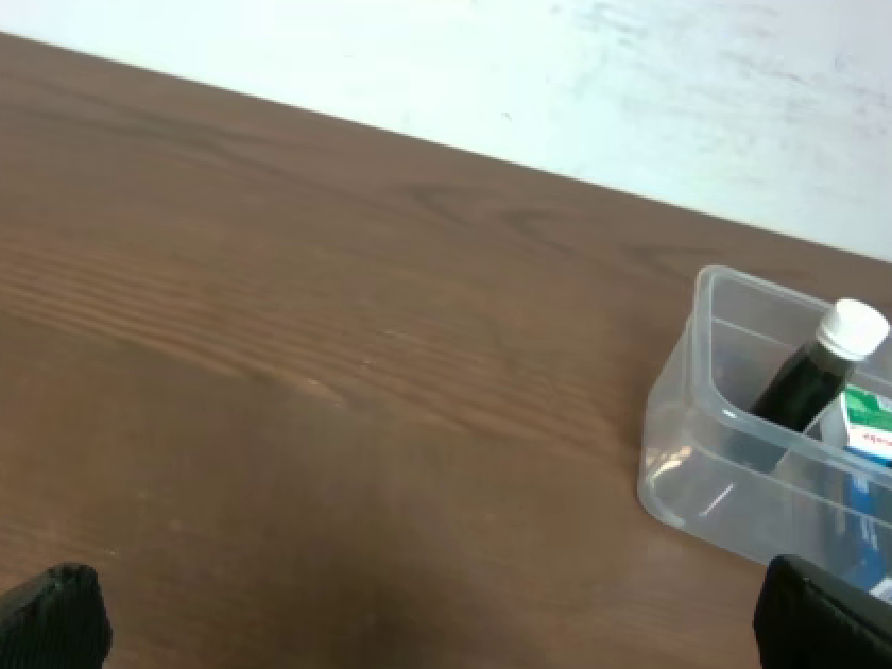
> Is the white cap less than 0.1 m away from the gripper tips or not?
no
